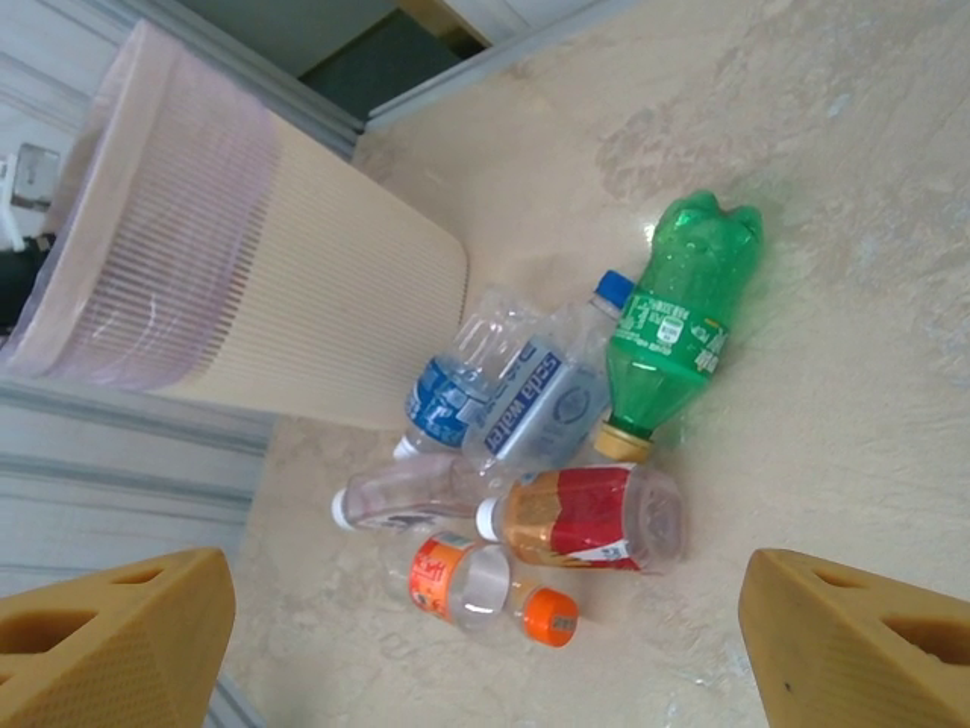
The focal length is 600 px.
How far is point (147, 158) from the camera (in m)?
0.349
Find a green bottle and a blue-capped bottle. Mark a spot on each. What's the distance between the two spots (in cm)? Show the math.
Green bottle: pixel (678, 314), depth ≈ 32.3 cm
Blue-capped bottle: pixel (547, 405), depth ≈ 37.5 cm
Difference across the image ≈ 8.4 cm
Depth difference = 37.5 - 32.3 = 5.2 cm
Distance = √(difference across the image² + depth difference²) = √(8.4² + 5.2²) = 9.9 cm
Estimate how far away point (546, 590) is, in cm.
35.6
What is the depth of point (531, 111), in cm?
56.9
